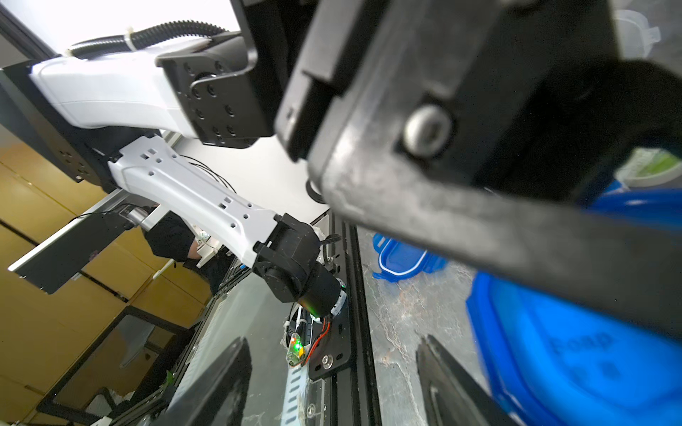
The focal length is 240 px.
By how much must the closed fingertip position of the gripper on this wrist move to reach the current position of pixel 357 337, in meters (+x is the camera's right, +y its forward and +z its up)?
(0.030, 0.211, -0.100)

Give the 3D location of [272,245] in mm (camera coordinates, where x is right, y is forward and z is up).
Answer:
(-77, 299, -40)

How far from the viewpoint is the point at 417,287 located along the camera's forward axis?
298 mm

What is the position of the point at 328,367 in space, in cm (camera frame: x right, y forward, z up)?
(-0.7, 29.2, -17.7)

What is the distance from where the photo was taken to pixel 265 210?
310 mm

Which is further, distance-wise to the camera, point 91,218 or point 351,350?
point 91,218

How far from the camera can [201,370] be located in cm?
52.6

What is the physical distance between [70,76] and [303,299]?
1.025 ft

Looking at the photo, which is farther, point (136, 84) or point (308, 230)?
point (308, 230)

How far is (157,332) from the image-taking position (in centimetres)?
130.8

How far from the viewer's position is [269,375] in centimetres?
36.7

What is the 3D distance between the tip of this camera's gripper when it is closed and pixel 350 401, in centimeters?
21.2

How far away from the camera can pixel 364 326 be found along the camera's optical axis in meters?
0.315

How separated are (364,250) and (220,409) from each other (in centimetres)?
36.4

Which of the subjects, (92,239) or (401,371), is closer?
(401,371)

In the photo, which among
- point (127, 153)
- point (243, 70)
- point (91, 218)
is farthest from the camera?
point (91, 218)

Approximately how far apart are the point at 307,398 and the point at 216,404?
27.3cm

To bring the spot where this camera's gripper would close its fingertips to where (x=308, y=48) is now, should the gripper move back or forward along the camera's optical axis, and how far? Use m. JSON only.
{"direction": "back", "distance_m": 0.042}

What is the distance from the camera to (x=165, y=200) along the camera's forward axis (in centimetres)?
28.8

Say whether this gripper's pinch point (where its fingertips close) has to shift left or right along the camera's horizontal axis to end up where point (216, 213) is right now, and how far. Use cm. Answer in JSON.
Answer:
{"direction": "left", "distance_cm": 14.1}

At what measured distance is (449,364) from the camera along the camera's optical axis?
7.5 cm

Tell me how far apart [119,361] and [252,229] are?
147.4cm

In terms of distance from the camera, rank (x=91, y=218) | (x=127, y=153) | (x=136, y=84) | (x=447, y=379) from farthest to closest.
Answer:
(x=91, y=218)
(x=127, y=153)
(x=136, y=84)
(x=447, y=379)

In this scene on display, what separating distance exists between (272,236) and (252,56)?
20.8 centimetres

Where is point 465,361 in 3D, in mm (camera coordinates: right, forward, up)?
(117, 213, -124)

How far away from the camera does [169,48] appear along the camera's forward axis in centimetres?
15.6

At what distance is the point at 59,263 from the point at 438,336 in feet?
2.671
